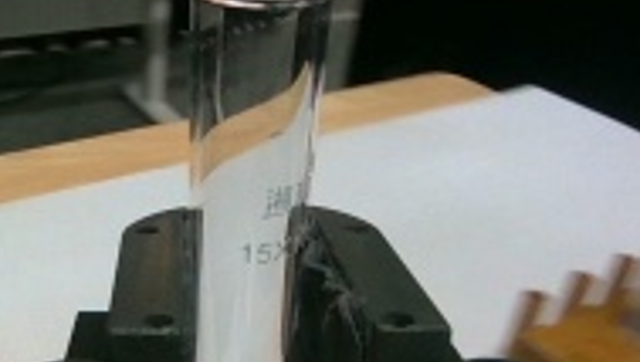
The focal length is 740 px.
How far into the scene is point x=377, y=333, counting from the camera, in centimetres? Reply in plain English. From the viewpoint of this photo, point x=377, y=333 is 7.0 centimetres away.
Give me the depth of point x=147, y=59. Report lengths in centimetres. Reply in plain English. Looking through the camera, point x=147, y=59 is about 195.1 centimetres away.
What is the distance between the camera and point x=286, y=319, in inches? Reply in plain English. Along the camera's viewing axis, point x=286, y=319 is 3.4 inches out.
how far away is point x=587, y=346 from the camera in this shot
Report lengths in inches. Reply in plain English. Relative to the camera, point x=587, y=346 sits at a depth of 10.5 inches.
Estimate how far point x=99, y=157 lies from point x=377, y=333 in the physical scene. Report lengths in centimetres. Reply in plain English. Measured point to point, point x=377, y=333 and point x=99, y=157 are 50.0 centimetres apart.
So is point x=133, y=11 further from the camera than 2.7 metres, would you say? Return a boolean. False
